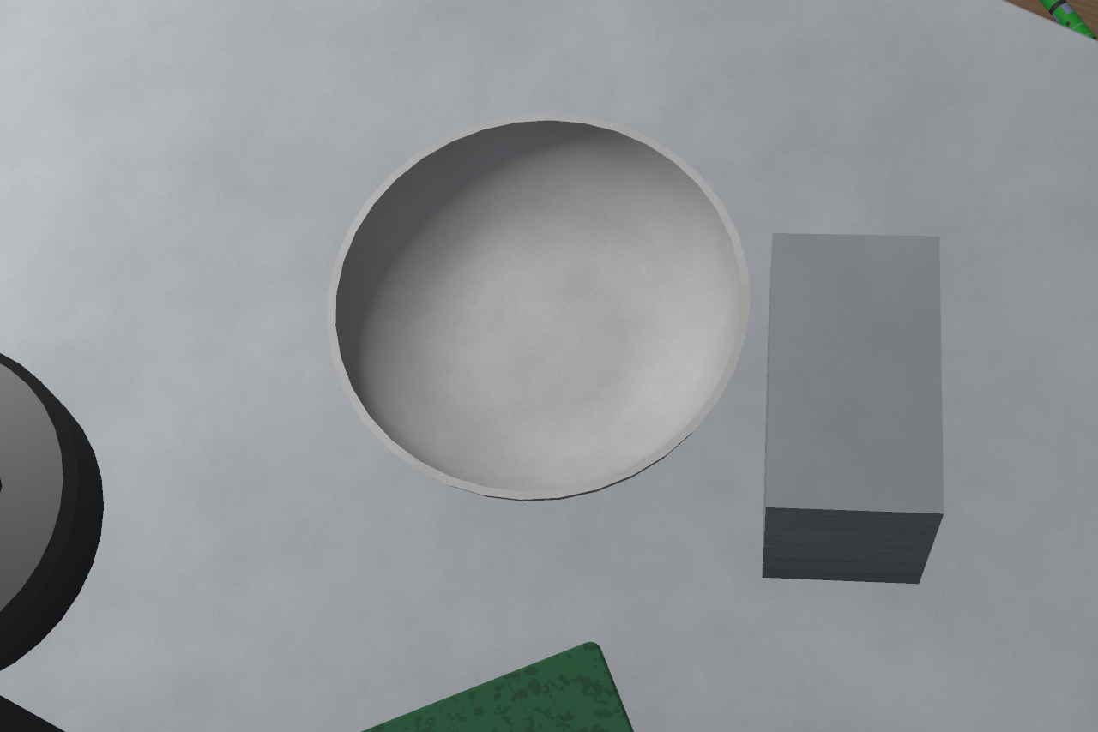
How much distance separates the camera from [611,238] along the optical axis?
656mm

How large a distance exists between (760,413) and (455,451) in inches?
4.31

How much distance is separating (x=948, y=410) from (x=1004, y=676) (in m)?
0.096

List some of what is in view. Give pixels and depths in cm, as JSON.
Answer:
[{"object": "block", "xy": [853, 408], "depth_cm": 54.6}]

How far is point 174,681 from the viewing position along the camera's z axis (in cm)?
61.4

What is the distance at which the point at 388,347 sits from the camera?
63.9cm

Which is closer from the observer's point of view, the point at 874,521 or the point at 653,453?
the point at 874,521

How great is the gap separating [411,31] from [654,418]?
198 millimetres

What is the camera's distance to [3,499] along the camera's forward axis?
60.8 cm

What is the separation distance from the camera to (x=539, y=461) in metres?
0.622

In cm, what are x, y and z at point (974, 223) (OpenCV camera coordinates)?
(15.6, -5.3, 65.2)

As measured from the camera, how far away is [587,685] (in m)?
0.563

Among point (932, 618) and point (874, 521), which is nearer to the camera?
point (874, 521)

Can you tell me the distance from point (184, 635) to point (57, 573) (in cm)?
4.9

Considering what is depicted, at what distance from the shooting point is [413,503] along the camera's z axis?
24.83 inches

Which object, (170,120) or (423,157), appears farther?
(170,120)

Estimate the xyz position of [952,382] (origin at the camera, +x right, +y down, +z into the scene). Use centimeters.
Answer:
(14.3, 0.6, 62.9)

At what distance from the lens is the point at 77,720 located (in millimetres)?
612
